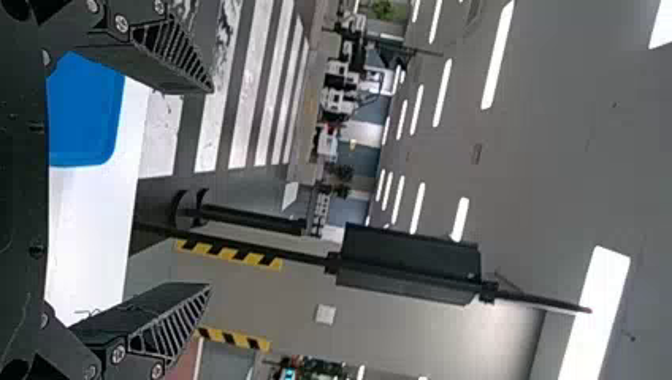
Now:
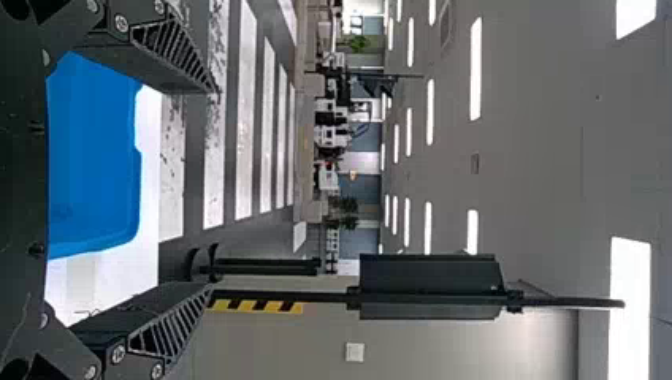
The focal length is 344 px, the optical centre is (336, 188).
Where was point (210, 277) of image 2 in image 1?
[194, 221]
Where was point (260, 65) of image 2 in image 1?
[277, 13]
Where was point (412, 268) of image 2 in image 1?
[395, 244]
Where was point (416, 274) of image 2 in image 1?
[397, 250]
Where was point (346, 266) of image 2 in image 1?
[331, 232]
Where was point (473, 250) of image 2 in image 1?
[457, 237]
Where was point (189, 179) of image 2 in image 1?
[186, 119]
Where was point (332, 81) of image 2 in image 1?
[348, 44]
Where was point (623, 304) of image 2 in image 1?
[590, 311]
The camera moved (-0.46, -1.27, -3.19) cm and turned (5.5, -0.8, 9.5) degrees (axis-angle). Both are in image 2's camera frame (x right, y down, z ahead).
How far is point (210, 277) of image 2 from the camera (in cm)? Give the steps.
Same point in image 1: (194, 221)
Lens distortion: small
With the camera's turn undone = (194, 221) rotated by (-5.5, 0.8, -9.5) degrees = (207, 277)
Parallax in x = 207 - 210 = -3 px, too small to triangulate
Estimated depth: about 268.5 cm
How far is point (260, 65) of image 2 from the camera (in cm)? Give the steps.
Same point in image 1: (277, 13)
Lens distortion: small
With the camera's turn undone = (277, 13) rotated by (-5.5, 0.8, -9.5) degrees = (260, 64)
Parallax in y = 64 - 65 = -1 px, too small to triangulate
Estimated depth: about 414.5 cm
